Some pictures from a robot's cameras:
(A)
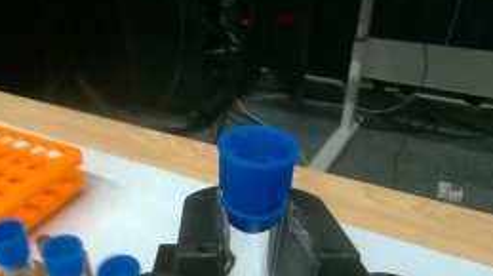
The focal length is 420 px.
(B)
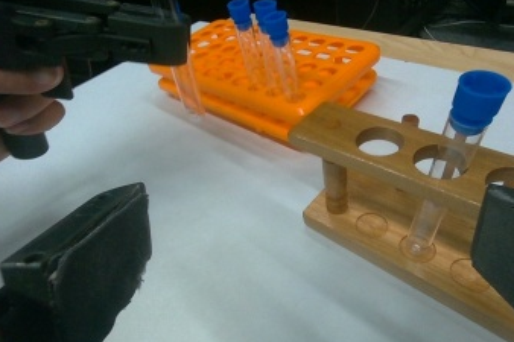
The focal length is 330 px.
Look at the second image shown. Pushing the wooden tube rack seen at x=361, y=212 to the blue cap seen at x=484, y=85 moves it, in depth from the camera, closer
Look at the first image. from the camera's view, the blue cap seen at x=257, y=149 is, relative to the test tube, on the right.
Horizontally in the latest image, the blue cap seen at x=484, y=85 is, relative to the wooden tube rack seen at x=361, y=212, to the right.
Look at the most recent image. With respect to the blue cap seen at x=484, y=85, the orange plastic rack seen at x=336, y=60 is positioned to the left in the frame.
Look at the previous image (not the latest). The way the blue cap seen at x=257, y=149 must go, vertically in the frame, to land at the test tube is down.
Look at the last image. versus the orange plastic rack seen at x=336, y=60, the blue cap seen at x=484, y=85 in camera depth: closer
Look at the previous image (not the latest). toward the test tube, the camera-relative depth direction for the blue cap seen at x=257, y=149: farther
